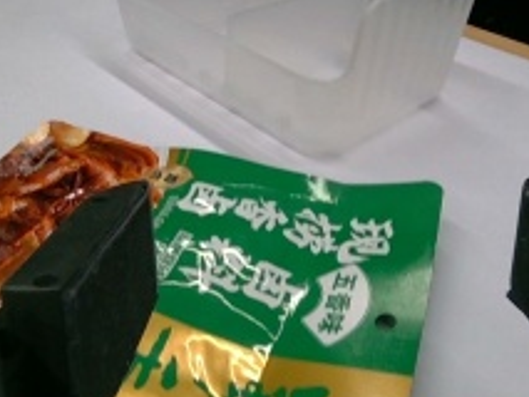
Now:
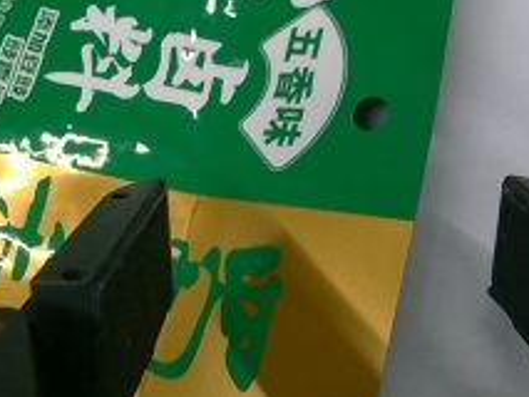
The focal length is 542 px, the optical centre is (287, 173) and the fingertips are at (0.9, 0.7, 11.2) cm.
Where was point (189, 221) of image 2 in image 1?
[262, 370]
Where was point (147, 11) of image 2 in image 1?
[249, 246]
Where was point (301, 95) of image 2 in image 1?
[342, 308]
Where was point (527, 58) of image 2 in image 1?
[469, 318]
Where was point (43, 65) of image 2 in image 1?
[178, 262]
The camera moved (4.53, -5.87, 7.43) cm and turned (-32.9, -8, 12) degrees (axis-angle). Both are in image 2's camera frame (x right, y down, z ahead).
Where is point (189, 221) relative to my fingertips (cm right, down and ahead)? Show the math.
Same point in image 1: (262, 370)
Lens distortion: small
Without the rotation = (262, 370) rotated by (32.9, 8, -12) degrees = (347, 43)
Parallax in y = 43 − 221 = -178 px
Pixels from centre = 43 − 173 = -130 px
Depth = (focal length × move down − pixels from centre × move ahead) / parallax = (542 × (-5.87) − (-130) × 7.43) / (-178) = (-3181.54 − (-965.9)) / (-178) = -2215.64 / (-178) = 12.4 cm
Right of the camera = (x − centre x) × depth / focal length = (189 − 287) × 12.4 / 542 = -2.2 cm
Down from the camera = (y − centre y) × depth / focal length = (221 − 173) × 12.4 / 542 = 1.1 cm
Offset = (right, down, depth) − fingertips = (-2.2, 1.1, 12.4) − (0.9, 0.7, 11.2) = (-3.1, 0.4, 1.2) cm
Between the fingers? maybe
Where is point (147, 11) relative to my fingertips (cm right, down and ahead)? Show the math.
Same point in image 1: (249, 246)
Lens distortion: small
Without the rotation = (249, 246) rotated by (32.9, 8, -12) degrees = (308, -82)
Parallax in x = 308 − 147 = 161 px
Pixels from centre = 308 − 287 = 21 px
Depth = (focal length × move right − pixels from centre × move ahead) / parallax = (542 × 4.53 − 21 × 7.43) / 161 = (2455.26 − 156.03) / 161 = 2299.23 / 161 = 14.3 cm
Right of the camera = (x − centre x) × depth / focal length = (147 − 287) × 14.3 / 542 = -3.7 cm
Down from the camera = (y − centre y) × depth / focal length = (11 − 173) × 14.3 / 542 = -4.3 cm
Offset = (right, down, depth) − fingertips = (-3.7, -4.3, 14.3) − (0.9, 0.7, 11.2) = (-4.6, -5.0, 3.1) cm
Between the fingers? no
